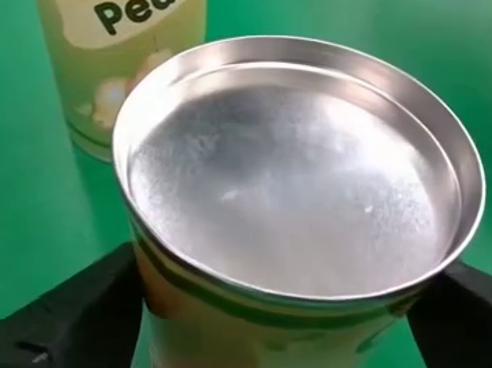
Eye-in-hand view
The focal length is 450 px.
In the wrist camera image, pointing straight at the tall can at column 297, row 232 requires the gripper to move up.
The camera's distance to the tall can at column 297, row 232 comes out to 85 millimetres.
